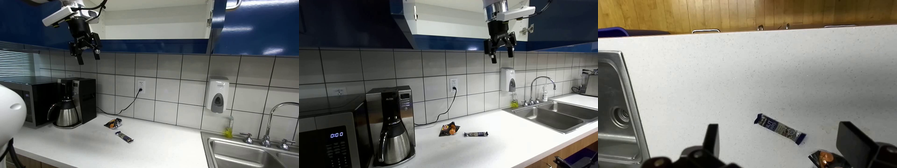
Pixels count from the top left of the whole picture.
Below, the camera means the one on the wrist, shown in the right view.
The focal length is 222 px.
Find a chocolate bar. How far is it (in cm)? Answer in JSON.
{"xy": [781, 130], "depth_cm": 72.0}
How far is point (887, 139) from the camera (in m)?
0.651
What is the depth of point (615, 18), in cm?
194.5
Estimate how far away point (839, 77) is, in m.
0.613
